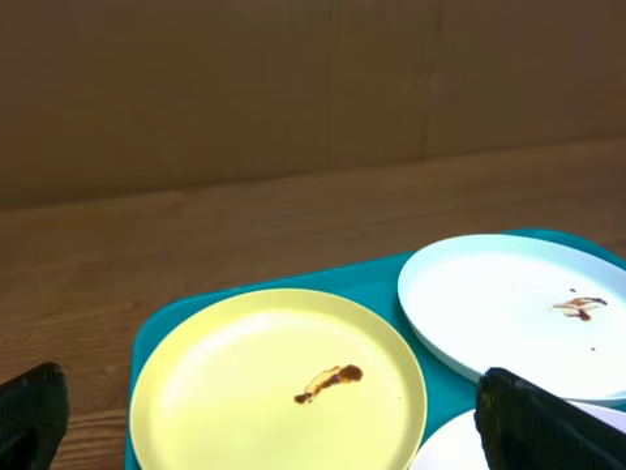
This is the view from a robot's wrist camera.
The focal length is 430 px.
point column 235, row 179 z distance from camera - 614 mm
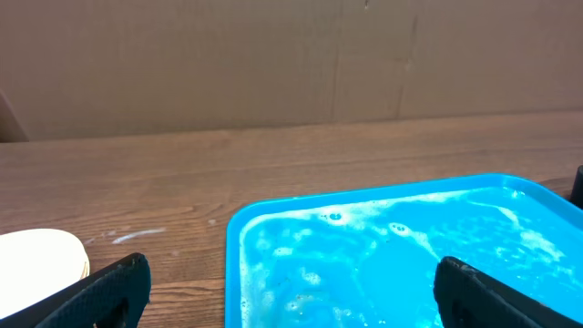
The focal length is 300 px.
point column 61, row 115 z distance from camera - 592 mm
